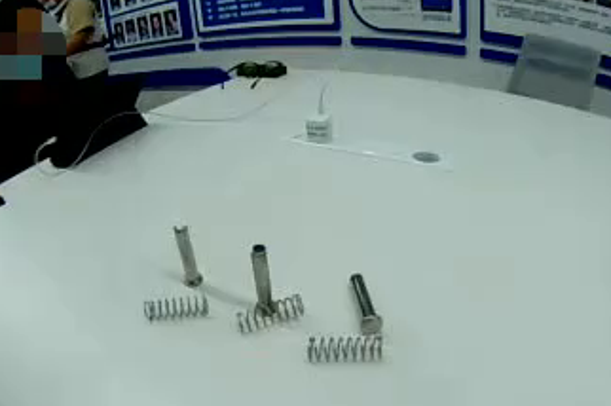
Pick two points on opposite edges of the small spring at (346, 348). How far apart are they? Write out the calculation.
Actual size ~ 5.1 cm
Endpoints: (308, 350), (382, 348)
Size in pixels = sqrt((382 - 308)**2 + (350 - 348)**2) = 74 px
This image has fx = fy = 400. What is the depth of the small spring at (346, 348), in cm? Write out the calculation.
Distance from the camera = focal length * actual size / size in pixels = 400 * 5.1 / 74 = 27.6 cm
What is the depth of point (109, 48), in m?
3.335
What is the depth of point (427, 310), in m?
0.292
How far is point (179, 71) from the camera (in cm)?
304.1
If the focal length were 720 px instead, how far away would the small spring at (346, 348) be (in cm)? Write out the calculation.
Distance from the camera = focal length * actual size / size in pixels = 720 * 5.1 / 74 = 49.6 cm
